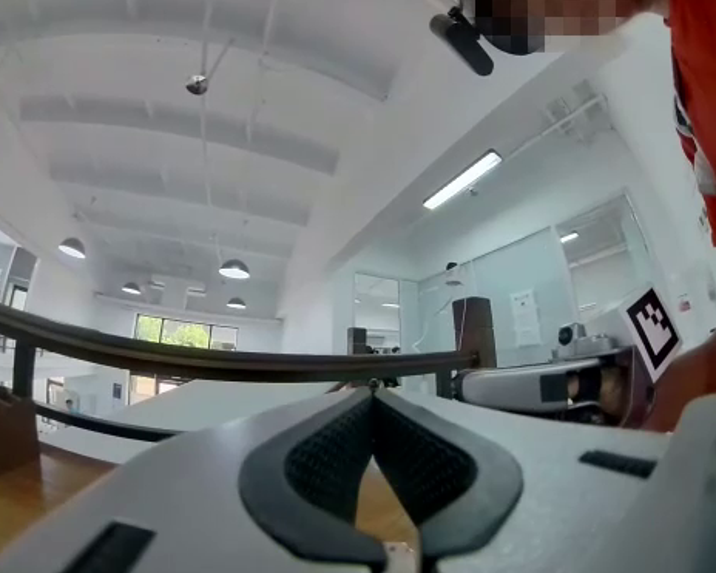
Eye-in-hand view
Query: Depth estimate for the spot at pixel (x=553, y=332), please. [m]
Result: 2.167 m
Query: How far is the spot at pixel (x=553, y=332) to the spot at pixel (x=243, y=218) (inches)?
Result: 218.4 in
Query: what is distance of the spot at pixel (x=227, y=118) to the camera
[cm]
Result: 246.2 cm
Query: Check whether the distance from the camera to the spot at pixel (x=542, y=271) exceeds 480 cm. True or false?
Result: false
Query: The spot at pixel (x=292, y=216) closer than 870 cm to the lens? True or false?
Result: true
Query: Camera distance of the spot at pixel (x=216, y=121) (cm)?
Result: 247.2 cm
